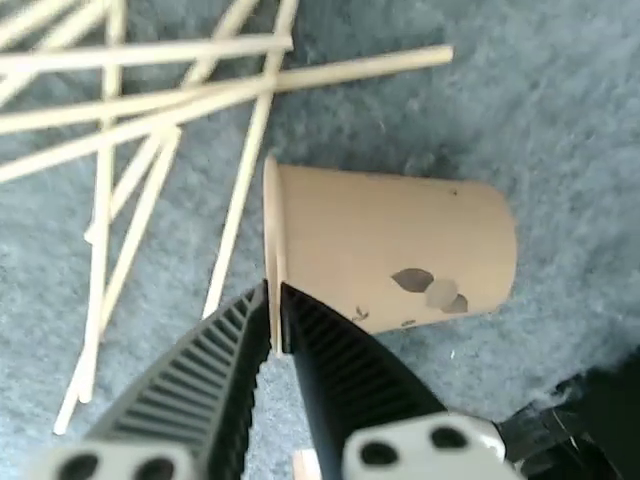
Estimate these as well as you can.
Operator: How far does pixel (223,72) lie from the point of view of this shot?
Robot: Approx. 17.8 cm.
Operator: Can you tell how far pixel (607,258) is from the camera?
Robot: Approx. 22.3 cm.
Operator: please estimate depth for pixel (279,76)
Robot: Approx. 17.8 cm.
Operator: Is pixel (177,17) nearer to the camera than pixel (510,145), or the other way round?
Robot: Pixel (177,17).
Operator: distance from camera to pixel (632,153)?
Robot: Approx. 19.9 cm.
